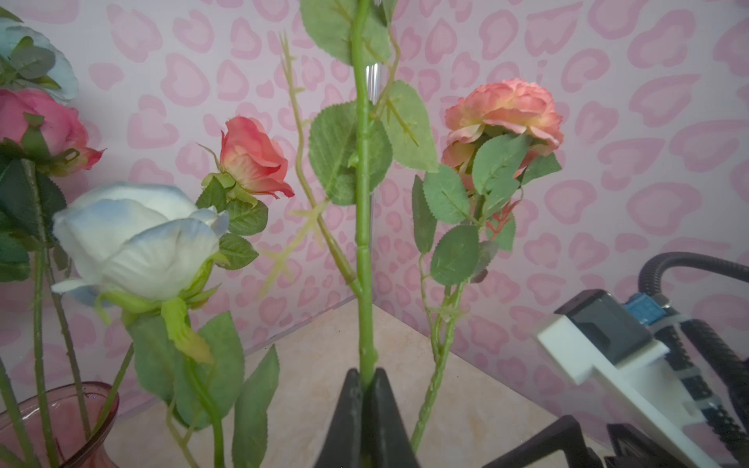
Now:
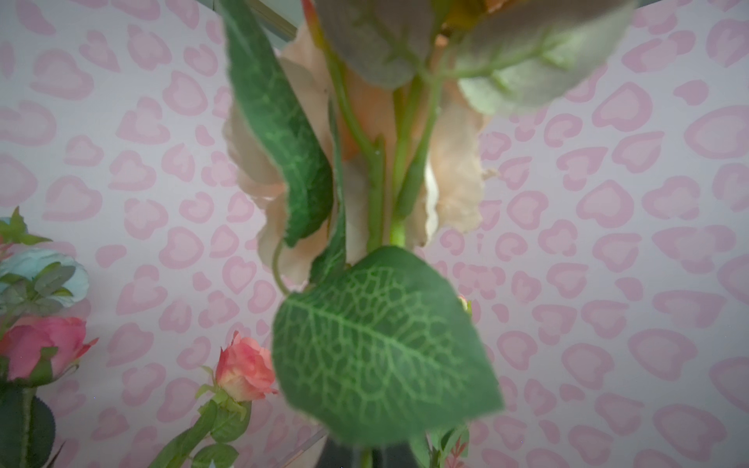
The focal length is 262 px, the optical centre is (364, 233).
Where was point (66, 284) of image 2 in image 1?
[50, 74]
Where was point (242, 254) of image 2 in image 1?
[254, 101]
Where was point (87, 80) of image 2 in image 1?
out of view
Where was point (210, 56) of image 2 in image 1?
out of view
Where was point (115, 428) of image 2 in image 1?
hidden
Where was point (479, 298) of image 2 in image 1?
hidden
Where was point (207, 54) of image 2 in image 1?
out of view
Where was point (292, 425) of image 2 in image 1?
[322, 287]
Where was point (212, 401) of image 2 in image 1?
[216, 180]
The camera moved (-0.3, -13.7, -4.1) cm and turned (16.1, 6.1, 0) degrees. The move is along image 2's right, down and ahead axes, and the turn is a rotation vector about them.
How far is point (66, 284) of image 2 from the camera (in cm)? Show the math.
Match in image 1: (50, 74)
Lens distortion: small, but non-square pixels can throw off triangulation
Depth ≈ 31.0 cm
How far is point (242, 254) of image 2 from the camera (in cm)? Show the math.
Match in image 1: (254, 101)
Lens distortion: small, but non-square pixels can throw off triangulation
Depth ≈ 57.4 cm
